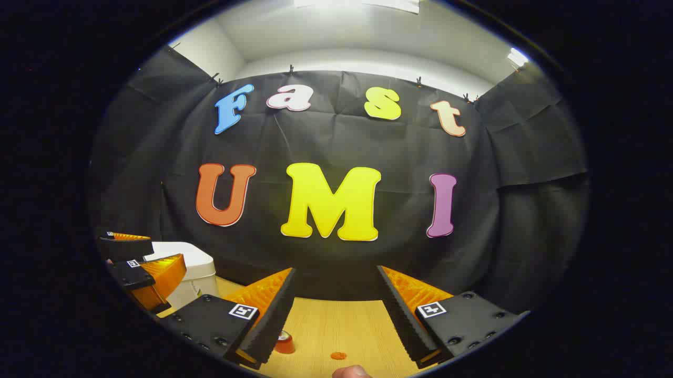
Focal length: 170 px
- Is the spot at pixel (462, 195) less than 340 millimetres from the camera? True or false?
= false
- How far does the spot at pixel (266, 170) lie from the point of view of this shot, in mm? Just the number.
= 625
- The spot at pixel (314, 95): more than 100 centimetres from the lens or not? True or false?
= false
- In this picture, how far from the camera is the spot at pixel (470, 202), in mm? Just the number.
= 641
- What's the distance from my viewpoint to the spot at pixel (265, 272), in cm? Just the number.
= 57.9
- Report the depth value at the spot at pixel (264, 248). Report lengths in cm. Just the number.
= 58.4
